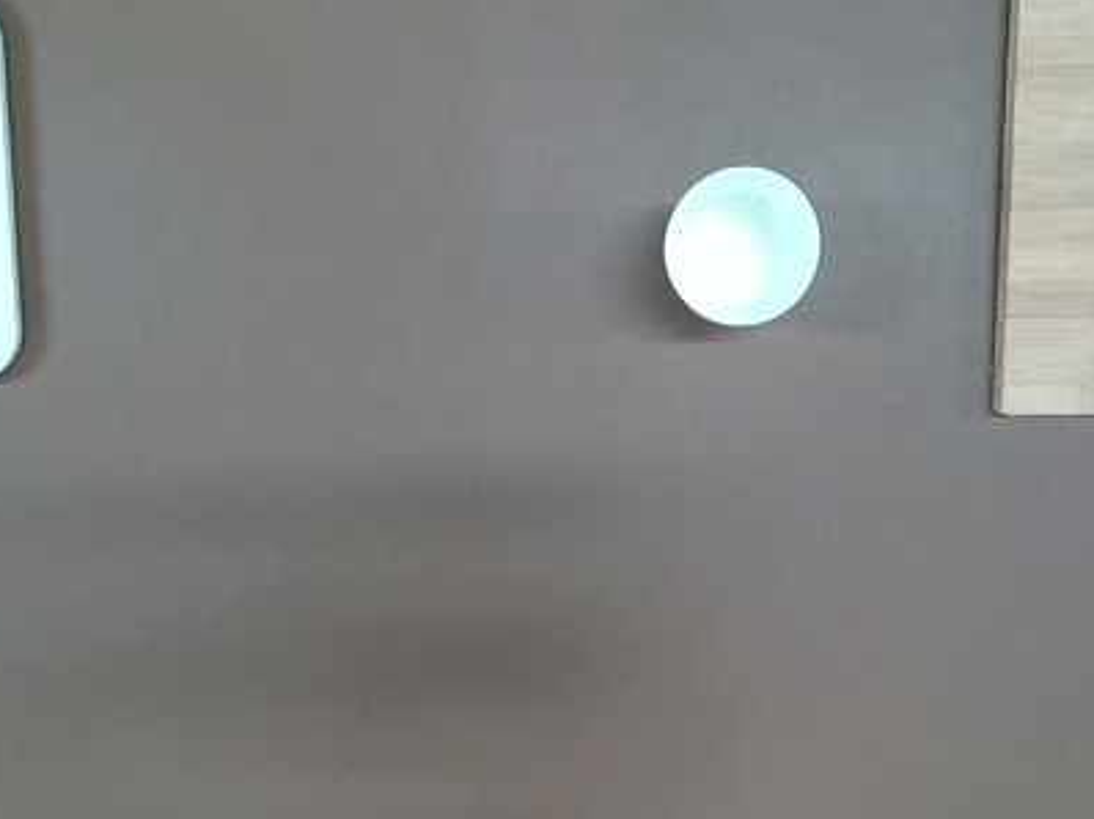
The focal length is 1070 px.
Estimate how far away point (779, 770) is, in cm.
65.1
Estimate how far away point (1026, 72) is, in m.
0.568
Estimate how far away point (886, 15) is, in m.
0.574
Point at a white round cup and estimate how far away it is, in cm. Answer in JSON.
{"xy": [743, 232], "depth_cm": 55.9}
